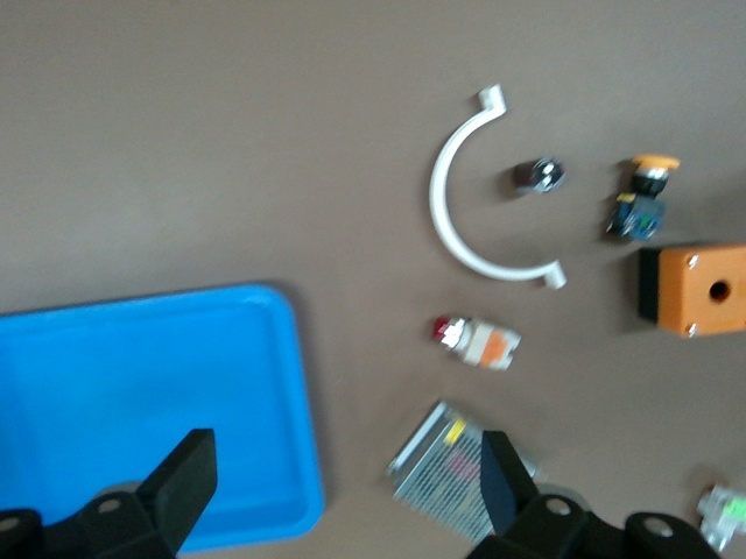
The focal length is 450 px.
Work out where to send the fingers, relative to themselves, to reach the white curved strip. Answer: Move 11.5 cm to the right, 20.2 cm up and 25.8 cm forward.
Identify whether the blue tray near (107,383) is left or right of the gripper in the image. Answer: Left for the blue tray.
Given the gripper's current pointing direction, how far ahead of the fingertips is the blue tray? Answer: About 27.3 cm.
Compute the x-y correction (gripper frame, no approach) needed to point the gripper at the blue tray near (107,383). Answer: To center the blue tray near (107,383) on the tool axis, the gripper moves 25.5 cm to the left and 6.0 cm down.
